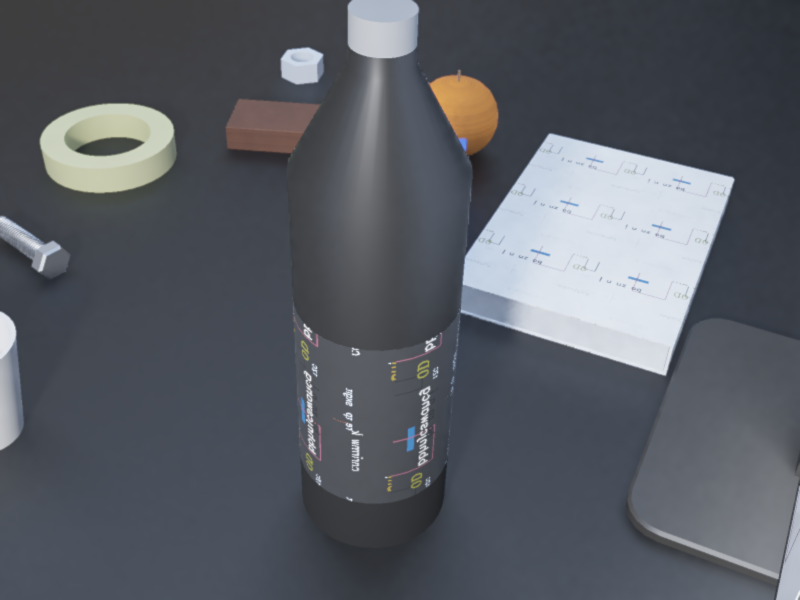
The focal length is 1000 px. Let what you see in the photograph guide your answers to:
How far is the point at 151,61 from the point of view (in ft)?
3.51

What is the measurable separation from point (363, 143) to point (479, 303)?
32.8cm

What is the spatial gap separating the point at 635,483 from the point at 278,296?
0.30 m

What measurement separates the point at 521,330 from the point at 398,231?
314 millimetres

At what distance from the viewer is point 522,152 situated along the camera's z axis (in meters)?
0.94

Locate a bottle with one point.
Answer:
(377, 286)

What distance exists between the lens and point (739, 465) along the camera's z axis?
24.93 inches

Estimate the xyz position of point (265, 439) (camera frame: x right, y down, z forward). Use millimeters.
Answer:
(-87, 91, 652)

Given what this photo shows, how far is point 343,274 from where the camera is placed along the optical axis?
46.5 cm

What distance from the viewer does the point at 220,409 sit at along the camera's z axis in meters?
0.67

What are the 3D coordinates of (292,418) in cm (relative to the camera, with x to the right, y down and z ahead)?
(-7.1, 7.9, 66.7)

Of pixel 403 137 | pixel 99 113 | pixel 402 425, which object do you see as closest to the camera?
pixel 403 137

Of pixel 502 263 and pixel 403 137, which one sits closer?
pixel 403 137

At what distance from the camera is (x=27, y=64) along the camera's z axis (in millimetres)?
1055

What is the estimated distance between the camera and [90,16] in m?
1.15

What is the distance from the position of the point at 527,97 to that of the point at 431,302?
59.9cm

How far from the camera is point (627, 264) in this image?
0.77 meters

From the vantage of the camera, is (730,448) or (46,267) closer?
(730,448)
